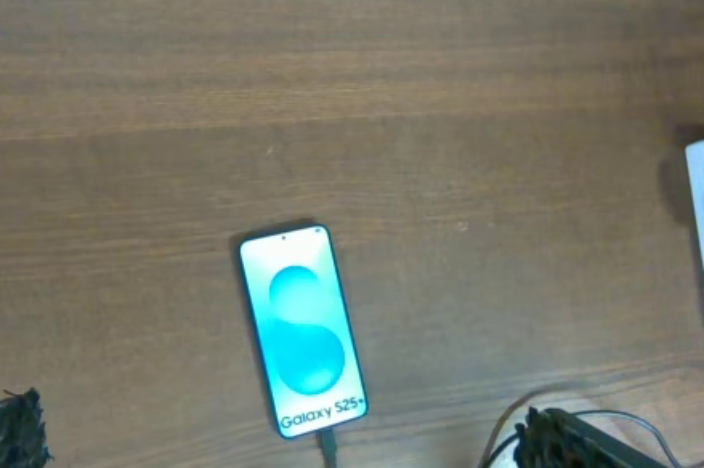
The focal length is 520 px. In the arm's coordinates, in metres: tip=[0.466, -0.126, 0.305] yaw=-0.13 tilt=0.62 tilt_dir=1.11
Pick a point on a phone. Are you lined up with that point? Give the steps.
Phone: pixel (307, 335)
Where the gripper would land, going straight down: (196, 342)
Offset right in the image ≈ 0.085 m
Offset up in the image ≈ 0.006 m
Image right, in the arm's axes = (cos(yaw), sin(yaw)) = (cos(-0.13), sin(-0.13)) = (0.992, -0.130)
Image up, in the arm's axes = (-sin(yaw), cos(yaw)) = (0.130, 0.992)
Move = offset right · image right + offset up · image up = 0.085 · (0.992, -0.130) + 0.006 · (0.130, 0.992) = (0.085, -0.005) m
Target = tip + move = (0.466, -0.126) + (0.085, -0.005) = (0.551, -0.131) m
Length of the move = √(0.085² + (-0.005)²) = 0.085 m
Lined up (within 0.02 m)? 0.085 ≥ 0.02, so no
